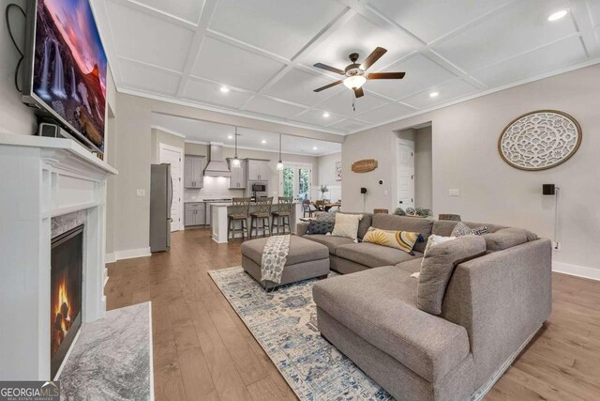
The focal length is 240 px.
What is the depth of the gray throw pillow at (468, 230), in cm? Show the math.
Opposite edges: (452, 229), (489, 229)
Real size: about 36.3 cm
Apparent size = 489 - 452 = 37 px
Distance = focal length * real size / apparent size = 240 * 36.3 / 37 = 235.5 cm
